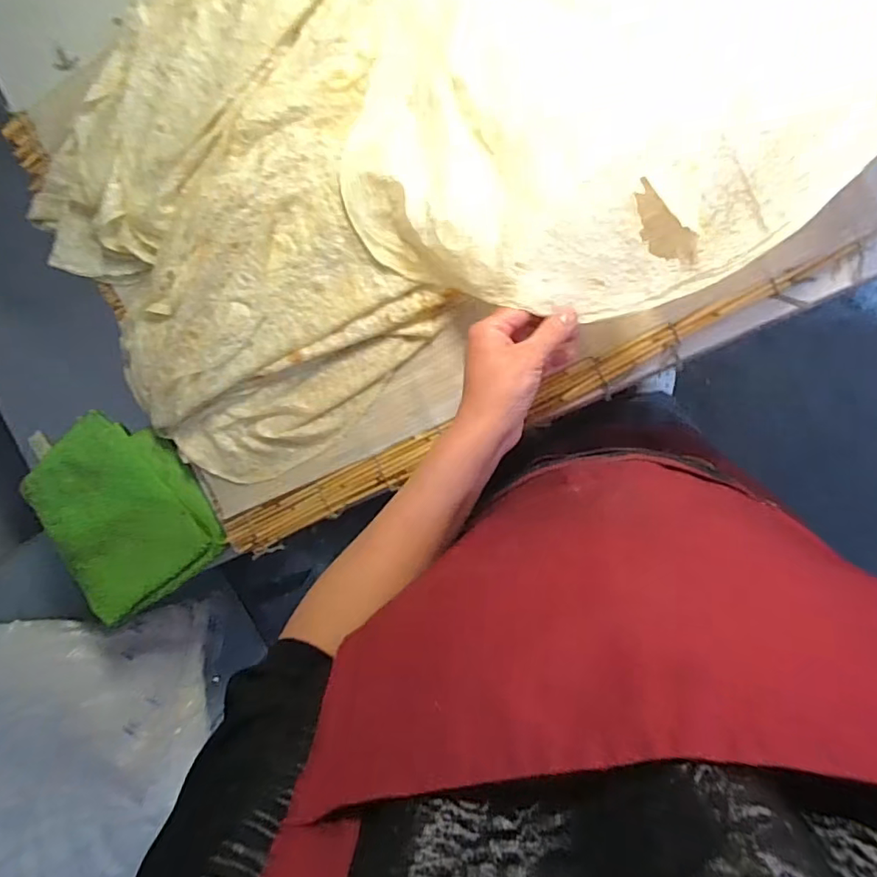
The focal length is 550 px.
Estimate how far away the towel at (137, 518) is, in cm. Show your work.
Opposite edges: (73, 424), (171, 592)
True size ≈ 23.5 cm
Size in pixels = √((171 − 73)² + (592 − 424)²) = 194 px
Depth = focal length × true size / size in pixels = 550 × 23.5 / 194 = 66.6 cm
